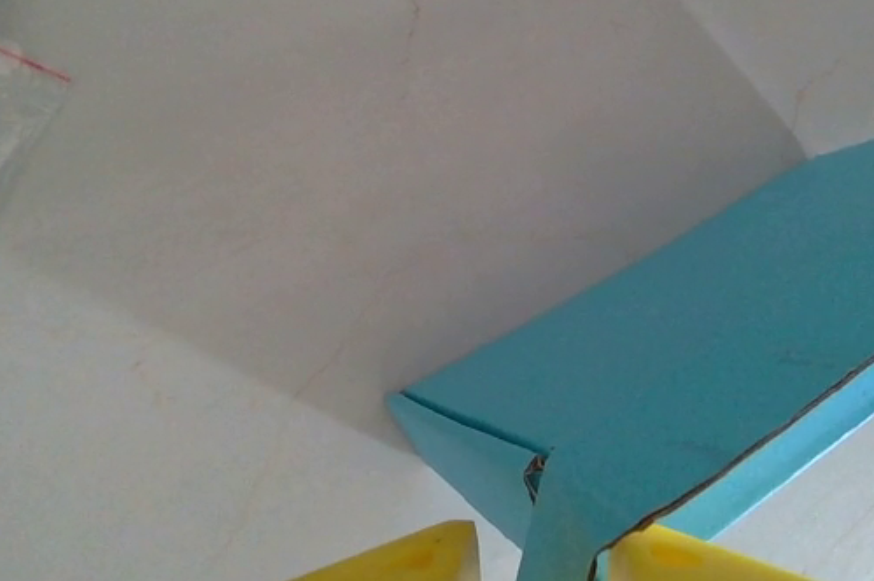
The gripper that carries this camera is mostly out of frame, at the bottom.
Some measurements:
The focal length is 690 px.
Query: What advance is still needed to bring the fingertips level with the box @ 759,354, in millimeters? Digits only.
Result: 43
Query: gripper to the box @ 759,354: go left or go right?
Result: right
